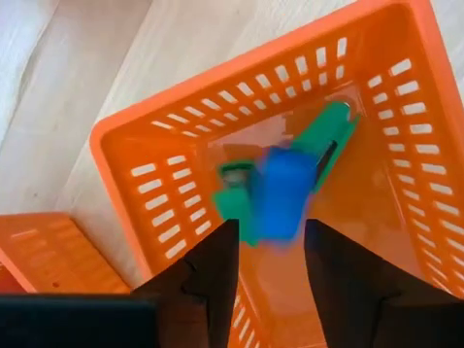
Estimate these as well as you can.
* **jaws-to-orange basket located at (414, 155) translation (centimeters):** right 6; up 2; forward 2
* **axial distance tip to the green stapler located at (328, 141) (centimeters):** 3
* **required lateral move for the green stapler located at (328, 141):** right
